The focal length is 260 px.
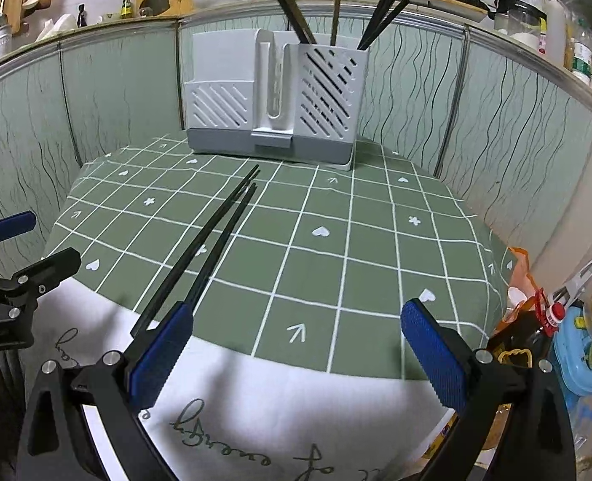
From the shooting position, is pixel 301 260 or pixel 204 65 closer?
pixel 301 260

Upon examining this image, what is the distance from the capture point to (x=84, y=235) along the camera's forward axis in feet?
0.692

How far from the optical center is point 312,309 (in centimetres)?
17.8

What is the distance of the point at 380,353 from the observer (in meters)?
0.153

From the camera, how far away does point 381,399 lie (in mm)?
128

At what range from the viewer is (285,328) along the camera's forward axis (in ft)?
0.546

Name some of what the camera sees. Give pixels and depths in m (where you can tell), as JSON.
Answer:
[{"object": "blue plastic toy", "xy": [580, 356]}, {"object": "white slotted utensil holder", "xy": [277, 94], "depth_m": 0.290}]

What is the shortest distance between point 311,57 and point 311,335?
287 mm

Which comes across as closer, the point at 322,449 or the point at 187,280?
the point at 322,449

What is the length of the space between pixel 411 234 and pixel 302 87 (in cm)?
21.1

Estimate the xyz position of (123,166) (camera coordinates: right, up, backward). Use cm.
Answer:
(-26.6, 11.2, -32.2)

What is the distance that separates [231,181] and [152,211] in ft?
0.328

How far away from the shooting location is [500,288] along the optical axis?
0.227 meters

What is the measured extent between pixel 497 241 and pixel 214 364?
33.9 centimetres

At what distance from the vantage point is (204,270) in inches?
7.50

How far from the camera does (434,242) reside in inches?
9.34

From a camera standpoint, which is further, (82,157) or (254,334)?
(82,157)

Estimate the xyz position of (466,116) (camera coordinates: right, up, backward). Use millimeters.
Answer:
(397, 284, -455)
